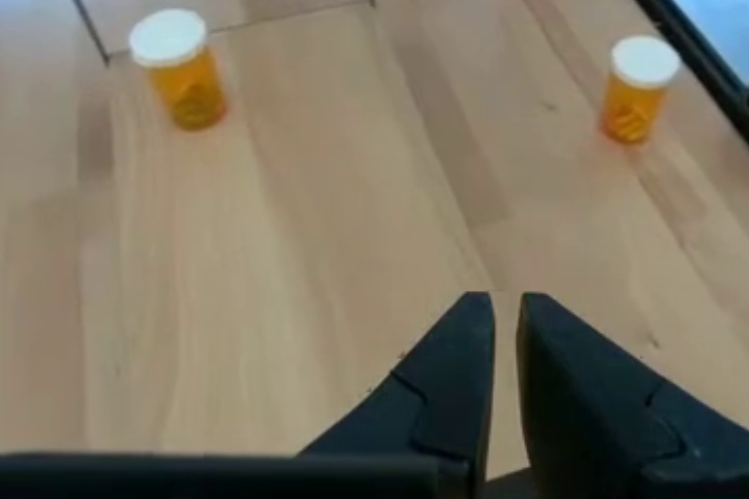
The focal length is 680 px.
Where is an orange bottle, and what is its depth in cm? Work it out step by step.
Location: (645, 61)
Opposite edges: (610, 134), (655, 37)
Size in the image = √((655 - 610)² + (134 - 37)²) = 107 px
Real size ≈ 7.4 cm
Distance from the camera = focal length × real size / size in the image = 680 × 7.4 / 107 = 47.0 cm
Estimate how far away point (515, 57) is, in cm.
56.2
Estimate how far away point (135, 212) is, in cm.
41.5
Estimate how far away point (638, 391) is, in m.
0.07
